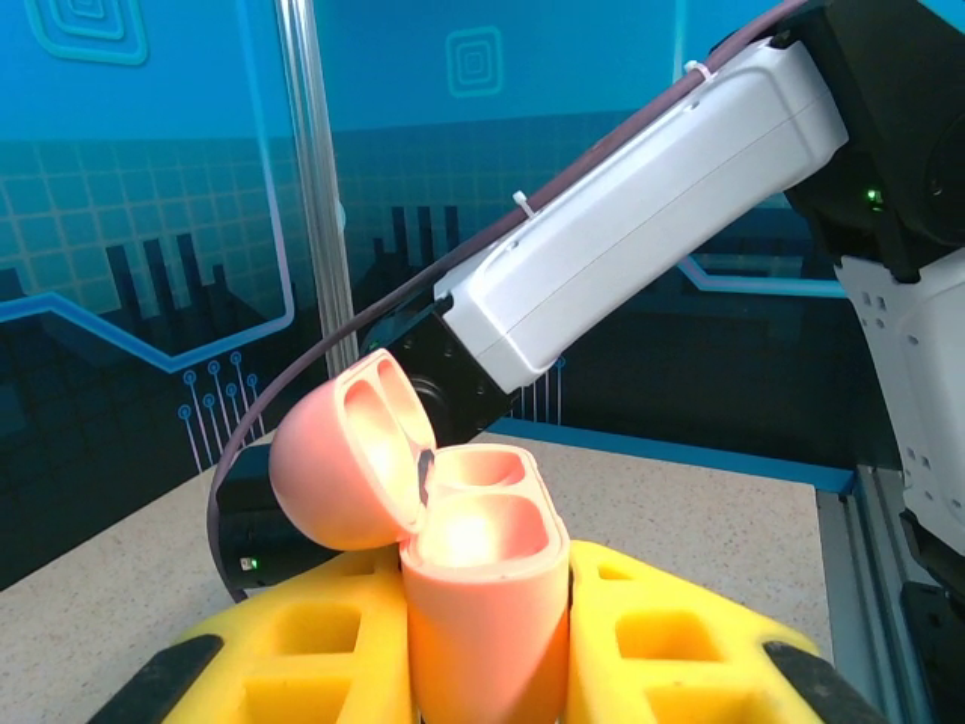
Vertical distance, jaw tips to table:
30.2 centimeters
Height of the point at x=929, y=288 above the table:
29.9 centimeters
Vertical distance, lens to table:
36.5 centimeters
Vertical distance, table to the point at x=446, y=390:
27.0 centimeters
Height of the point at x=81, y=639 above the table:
0.0 centimeters
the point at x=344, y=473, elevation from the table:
33.0 centimeters
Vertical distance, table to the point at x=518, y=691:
30.6 centimeters
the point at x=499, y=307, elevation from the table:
30.4 centimeters
